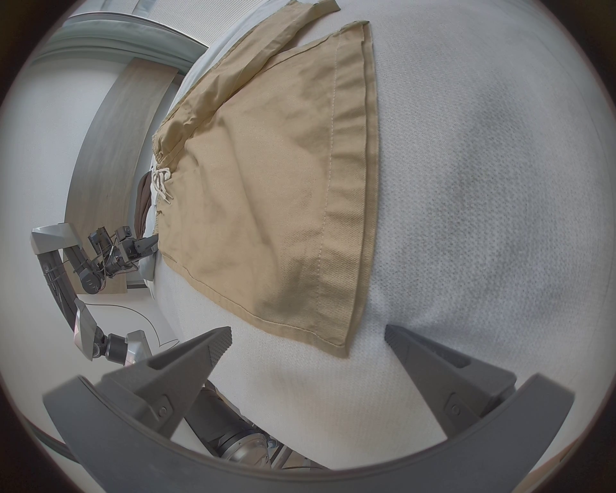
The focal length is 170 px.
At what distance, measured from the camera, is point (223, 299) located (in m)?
0.141

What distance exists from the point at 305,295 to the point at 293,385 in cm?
7.4

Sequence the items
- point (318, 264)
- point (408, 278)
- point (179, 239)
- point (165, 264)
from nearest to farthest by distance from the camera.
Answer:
1. point (408, 278)
2. point (318, 264)
3. point (179, 239)
4. point (165, 264)

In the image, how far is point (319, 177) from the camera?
0.267 feet

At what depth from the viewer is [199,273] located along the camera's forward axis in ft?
0.574

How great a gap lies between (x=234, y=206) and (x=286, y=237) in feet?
0.234

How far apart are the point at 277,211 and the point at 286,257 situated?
0.028 m

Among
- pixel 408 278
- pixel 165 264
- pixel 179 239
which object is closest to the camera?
pixel 408 278

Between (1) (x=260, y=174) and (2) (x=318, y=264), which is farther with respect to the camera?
(1) (x=260, y=174)

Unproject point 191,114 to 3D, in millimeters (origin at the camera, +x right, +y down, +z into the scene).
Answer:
(-177, -202, 178)

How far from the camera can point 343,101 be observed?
0.073m

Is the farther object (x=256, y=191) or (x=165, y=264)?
(x=165, y=264)

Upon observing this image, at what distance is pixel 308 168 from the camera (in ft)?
0.279

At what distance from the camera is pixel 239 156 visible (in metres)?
0.119

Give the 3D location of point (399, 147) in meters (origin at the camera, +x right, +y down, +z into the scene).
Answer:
(0.041, -0.044, 0.061)

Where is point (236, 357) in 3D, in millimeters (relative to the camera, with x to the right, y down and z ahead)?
(-68, 106, 135)

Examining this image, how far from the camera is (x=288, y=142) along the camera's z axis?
0.093 m

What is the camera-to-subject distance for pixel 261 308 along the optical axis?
108 mm

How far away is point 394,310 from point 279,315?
0.067 metres

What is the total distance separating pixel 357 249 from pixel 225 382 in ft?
0.724

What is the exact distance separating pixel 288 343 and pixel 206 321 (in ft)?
0.441

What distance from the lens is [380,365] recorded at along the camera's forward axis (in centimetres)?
6.6

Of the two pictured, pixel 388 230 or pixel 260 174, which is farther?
pixel 260 174
